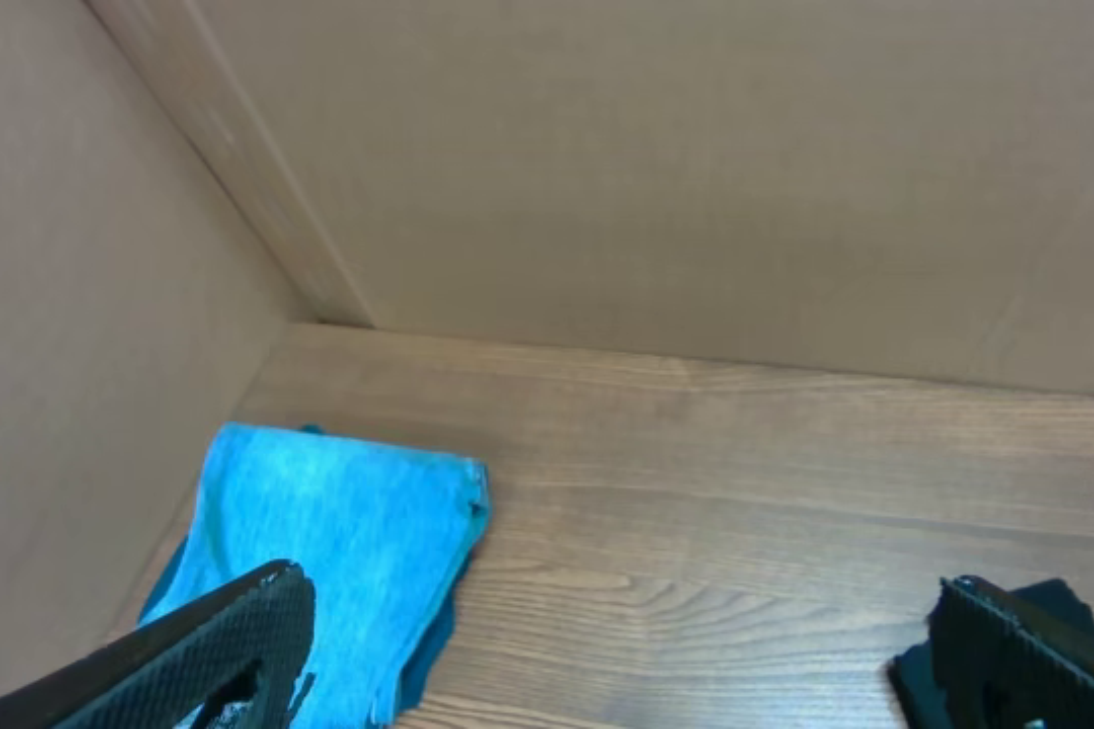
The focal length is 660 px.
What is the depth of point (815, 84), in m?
0.462
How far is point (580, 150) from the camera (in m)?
0.538
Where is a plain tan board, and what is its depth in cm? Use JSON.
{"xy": [136, 300], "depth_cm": 60.1}
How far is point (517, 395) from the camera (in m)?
0.736
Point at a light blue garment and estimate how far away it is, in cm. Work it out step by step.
Location: (353, 507)
Endpoints: (195, 518), (436, 613)
Span in the image = √((436 - 195)² + (613 - 518)²) = 259 px
Actual span ≈ 21.7 cm
Depth = focal length · actual span / span in the image = 660 · 21.7 / 259 = 55.3 cm
